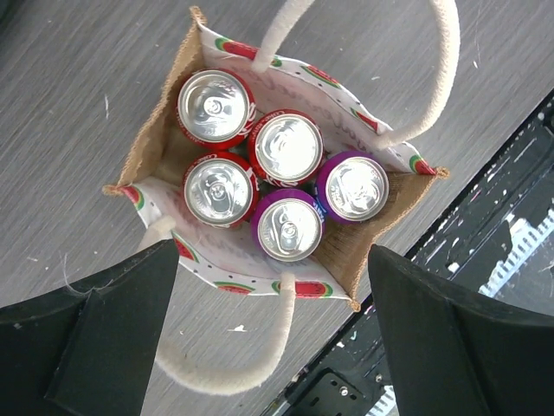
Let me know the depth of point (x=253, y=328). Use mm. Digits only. 417
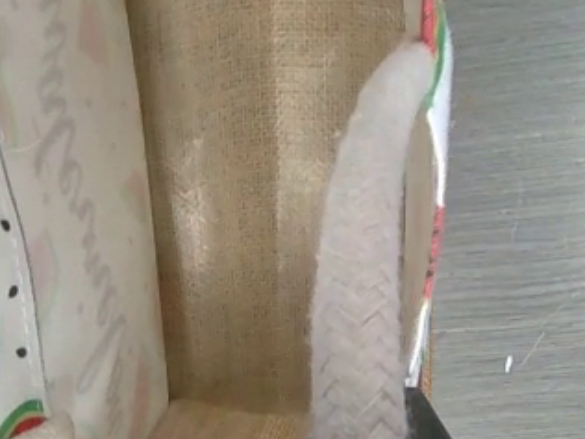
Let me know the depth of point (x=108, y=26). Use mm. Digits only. 288
